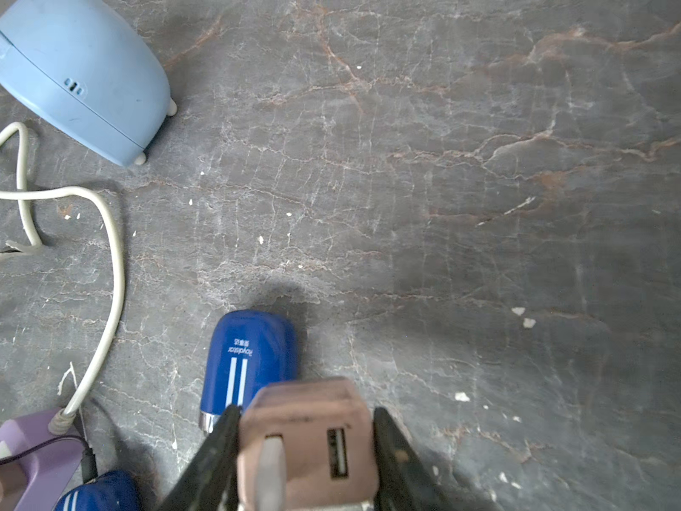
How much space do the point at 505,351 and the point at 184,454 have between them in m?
0.208

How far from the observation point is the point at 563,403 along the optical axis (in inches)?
6.18

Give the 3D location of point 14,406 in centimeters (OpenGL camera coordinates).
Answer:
(-27.3, -11.8, -21.2)

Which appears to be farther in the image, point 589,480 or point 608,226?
point 608,226

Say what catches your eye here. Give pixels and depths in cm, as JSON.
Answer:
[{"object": "pink charger plug", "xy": [306, 446], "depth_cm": 7.8}, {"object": "blue electric shaver", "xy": [249, 357], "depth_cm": 15.5}]

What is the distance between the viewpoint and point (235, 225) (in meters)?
0.208

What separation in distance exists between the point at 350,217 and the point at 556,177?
0.121 m

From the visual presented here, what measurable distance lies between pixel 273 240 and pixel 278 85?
0.120 m

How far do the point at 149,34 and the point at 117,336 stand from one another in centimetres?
27.3

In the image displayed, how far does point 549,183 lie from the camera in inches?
7.07

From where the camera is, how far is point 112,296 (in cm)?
21.6

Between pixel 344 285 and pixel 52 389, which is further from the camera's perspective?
pixel 52 389

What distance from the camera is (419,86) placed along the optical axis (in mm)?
205

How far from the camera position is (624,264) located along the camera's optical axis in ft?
0.544

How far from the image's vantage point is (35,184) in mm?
258

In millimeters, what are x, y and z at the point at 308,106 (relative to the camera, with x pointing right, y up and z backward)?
(-26, 106, -217)

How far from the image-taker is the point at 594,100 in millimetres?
185

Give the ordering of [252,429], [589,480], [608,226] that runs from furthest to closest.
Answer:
1. [608,226]
2. [589,480]
3. [252,429]
